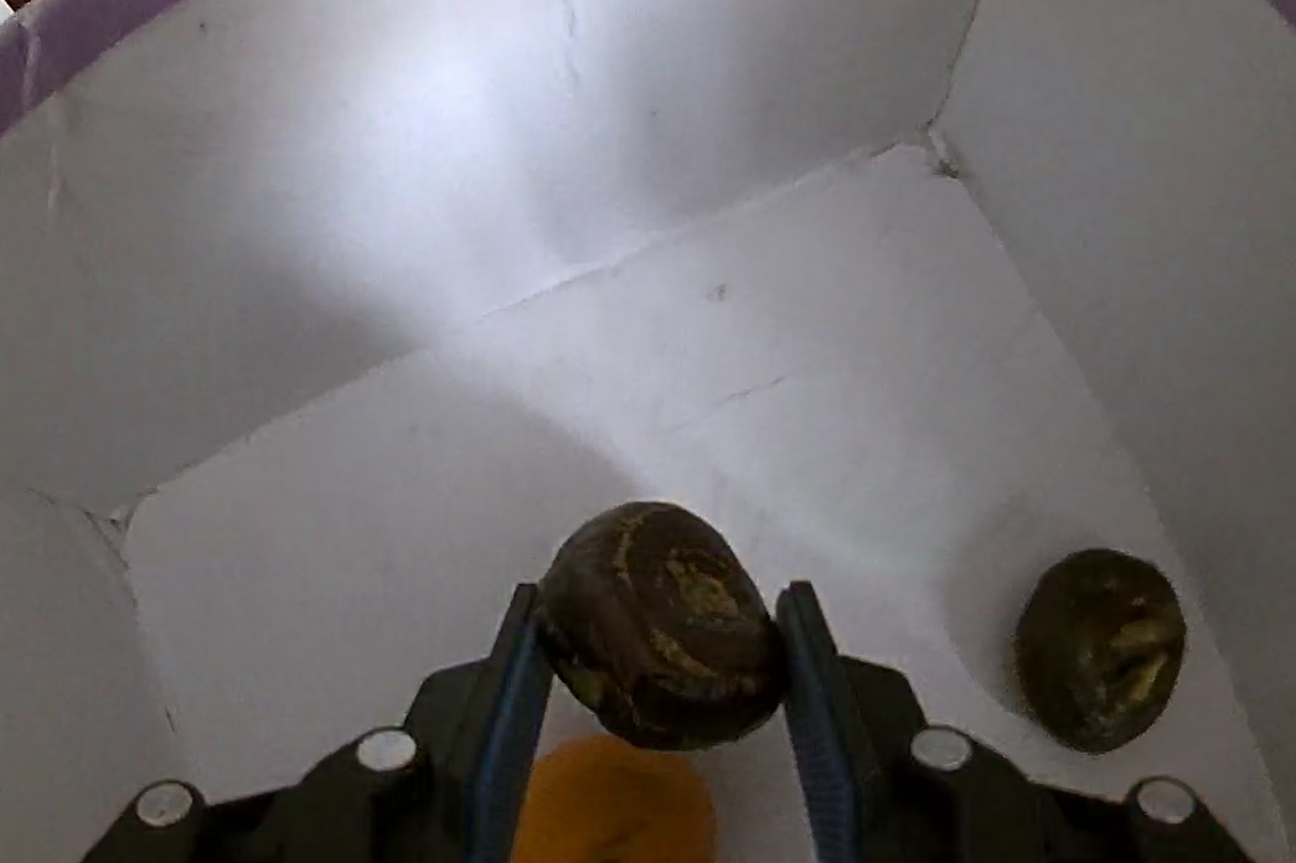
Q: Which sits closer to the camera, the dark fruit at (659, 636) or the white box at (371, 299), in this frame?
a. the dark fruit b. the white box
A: a
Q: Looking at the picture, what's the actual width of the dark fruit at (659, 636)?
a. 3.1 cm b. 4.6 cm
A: a
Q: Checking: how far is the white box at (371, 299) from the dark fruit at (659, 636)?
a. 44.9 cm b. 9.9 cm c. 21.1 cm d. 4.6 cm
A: b
